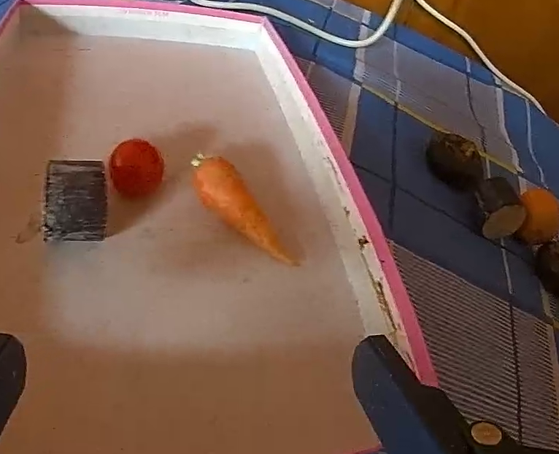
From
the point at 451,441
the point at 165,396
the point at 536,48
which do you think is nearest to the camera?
the point at 451,441

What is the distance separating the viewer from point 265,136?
0.851ft

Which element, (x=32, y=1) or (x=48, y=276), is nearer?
(x=48, y=276)

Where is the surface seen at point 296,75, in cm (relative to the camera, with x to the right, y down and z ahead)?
(1.3, -9.4, 27.1)

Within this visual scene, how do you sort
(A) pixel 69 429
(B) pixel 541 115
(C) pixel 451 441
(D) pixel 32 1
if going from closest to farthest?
(C) pixel 451 441 → (A) pixel 69 429 → (D) pixel 32 1 → (B) pixel 541 115

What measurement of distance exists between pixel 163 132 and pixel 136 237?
7.6cm

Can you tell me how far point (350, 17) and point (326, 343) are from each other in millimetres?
398

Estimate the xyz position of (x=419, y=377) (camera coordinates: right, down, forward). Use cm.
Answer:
(5.4, 5.5, 15.5)

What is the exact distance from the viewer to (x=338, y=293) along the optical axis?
202mm

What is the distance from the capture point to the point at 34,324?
5.69 inches

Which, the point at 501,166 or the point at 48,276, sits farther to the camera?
the point at 501,166

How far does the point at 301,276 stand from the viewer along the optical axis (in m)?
0.20

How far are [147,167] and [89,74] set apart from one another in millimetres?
111

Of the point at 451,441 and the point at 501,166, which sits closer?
the point at 451,441

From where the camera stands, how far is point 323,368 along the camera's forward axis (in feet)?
0.57

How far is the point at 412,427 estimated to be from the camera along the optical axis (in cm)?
8.2

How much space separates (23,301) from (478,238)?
268 mm

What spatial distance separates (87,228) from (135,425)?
7.7cm

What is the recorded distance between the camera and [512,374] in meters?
0.21

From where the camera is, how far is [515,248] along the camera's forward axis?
0.29 metres

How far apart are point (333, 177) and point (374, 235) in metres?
0.04

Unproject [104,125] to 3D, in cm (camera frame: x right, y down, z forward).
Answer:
(-9.3, -5.5, 22.5)

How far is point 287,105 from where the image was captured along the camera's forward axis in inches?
10.85
